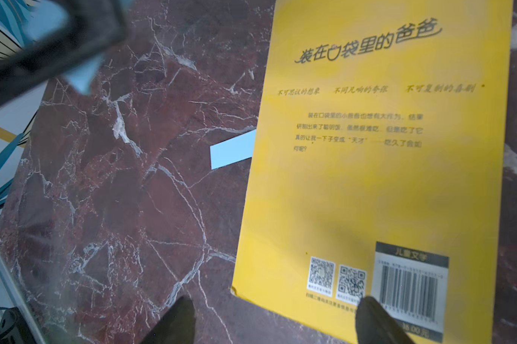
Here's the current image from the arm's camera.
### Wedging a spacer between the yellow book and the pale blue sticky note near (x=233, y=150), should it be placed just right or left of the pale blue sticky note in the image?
right

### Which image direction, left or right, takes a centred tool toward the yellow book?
right

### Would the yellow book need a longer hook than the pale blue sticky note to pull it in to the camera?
no

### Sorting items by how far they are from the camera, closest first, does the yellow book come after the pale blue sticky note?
no

